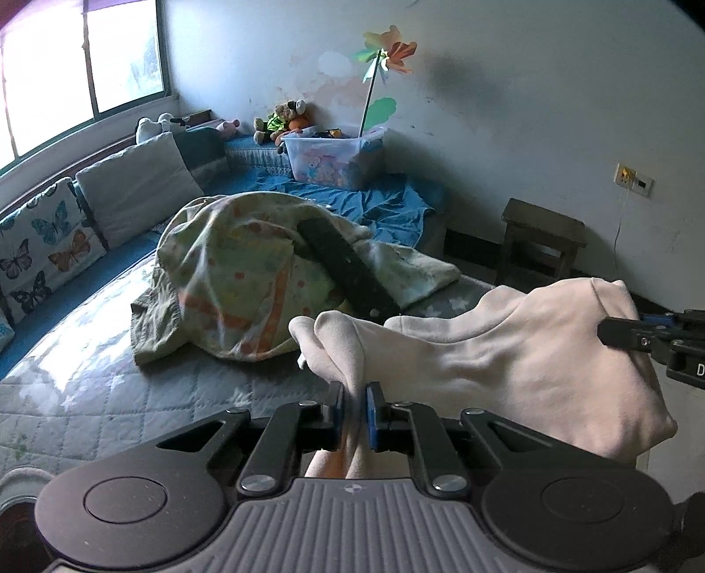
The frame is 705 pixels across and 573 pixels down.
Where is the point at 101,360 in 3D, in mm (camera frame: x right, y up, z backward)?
(-302, -60, -300)

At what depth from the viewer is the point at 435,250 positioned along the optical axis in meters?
1.38

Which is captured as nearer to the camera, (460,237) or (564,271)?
(564,271)

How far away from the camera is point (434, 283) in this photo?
1.177 ft

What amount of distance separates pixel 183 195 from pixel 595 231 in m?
2.04

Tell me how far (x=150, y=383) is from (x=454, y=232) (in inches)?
58.09

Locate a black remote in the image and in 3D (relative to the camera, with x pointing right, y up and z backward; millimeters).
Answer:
(347, 273), at (-7, 38, -336)

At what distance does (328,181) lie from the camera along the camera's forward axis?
55.81 inches

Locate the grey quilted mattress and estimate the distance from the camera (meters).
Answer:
(132, 387), 0.273 meters

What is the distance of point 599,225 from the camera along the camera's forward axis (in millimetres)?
1087

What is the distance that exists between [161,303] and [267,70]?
1.84 meters

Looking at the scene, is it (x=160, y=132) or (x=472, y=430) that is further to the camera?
(x=160, y=132)

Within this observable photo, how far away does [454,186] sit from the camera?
1.39m

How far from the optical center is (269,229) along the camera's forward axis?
333 millimetres

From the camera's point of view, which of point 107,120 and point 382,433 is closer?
point 382,433

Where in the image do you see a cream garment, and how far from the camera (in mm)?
(506, 352), 202 mm

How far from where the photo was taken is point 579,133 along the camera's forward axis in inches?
36.65

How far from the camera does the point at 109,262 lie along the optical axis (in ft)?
4.00

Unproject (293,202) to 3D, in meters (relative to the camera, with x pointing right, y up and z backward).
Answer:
(-0.078, 0.137, -0.395)

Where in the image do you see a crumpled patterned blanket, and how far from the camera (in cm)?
[233, 282], 29.7 cm

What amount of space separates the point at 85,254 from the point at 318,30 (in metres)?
1.60

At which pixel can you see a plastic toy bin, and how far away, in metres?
(335, 158), 1.332 metres
